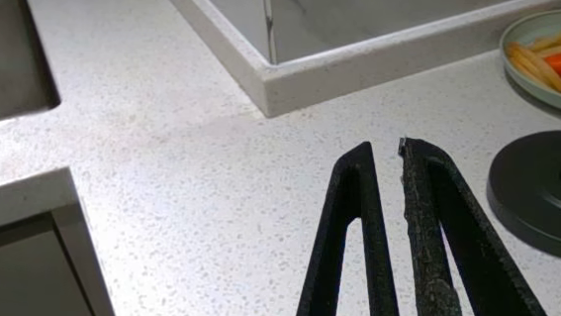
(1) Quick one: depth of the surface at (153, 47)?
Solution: 69.8 cm
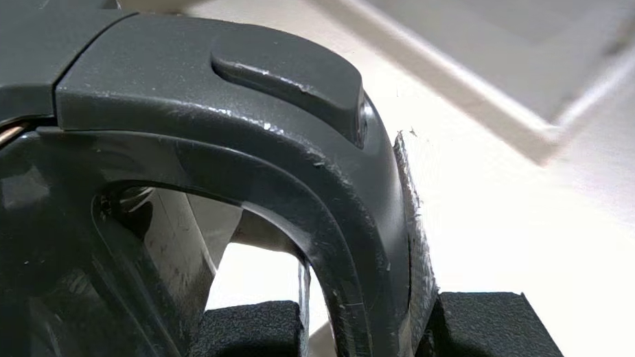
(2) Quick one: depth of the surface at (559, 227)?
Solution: 45.4 cm
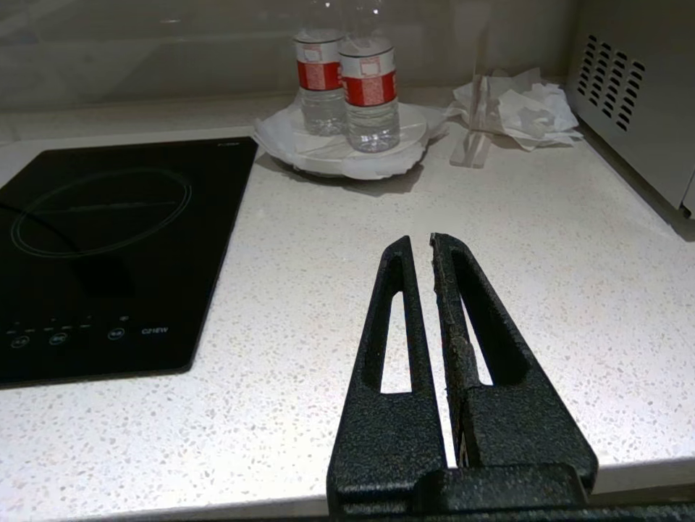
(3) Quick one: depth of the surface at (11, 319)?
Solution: 42.1 cm
